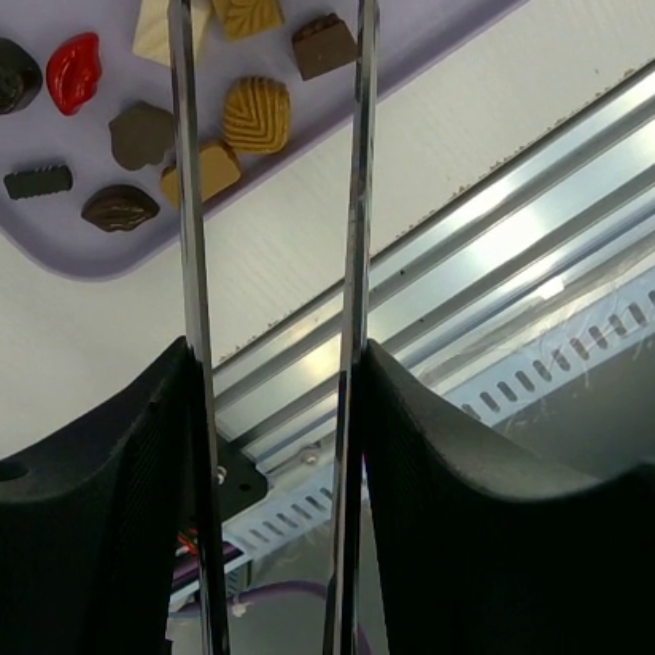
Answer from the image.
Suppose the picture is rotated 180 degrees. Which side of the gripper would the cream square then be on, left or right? right
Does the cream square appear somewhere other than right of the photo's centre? yes
